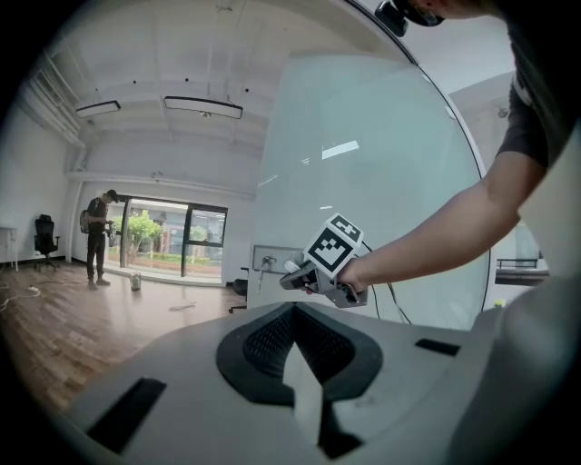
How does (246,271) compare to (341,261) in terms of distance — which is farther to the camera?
(246,271)

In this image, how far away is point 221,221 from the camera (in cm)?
318.0

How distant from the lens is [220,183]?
281.1 cm

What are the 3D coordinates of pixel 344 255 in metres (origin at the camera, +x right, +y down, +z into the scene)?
(0.078, 0.033, 0.190)

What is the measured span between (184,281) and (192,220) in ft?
4.829

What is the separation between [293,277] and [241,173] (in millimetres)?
3338

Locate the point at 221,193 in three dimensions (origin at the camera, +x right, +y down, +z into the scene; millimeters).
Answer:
(-1664, -937, 2986)

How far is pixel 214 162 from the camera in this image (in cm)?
275.5

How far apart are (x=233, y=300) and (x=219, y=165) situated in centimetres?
294.5

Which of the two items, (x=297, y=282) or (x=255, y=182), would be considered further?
(x=255, y=182)

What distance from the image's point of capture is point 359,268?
0.701 ft

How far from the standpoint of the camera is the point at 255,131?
2.546 m

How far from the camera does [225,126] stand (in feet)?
7.766

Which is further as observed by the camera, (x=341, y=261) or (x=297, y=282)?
(x=297, y=282)

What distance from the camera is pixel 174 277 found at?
2.622 meters

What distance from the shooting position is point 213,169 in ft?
9.025

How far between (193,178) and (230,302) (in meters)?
2.737

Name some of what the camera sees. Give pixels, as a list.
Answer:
- door (363,182)
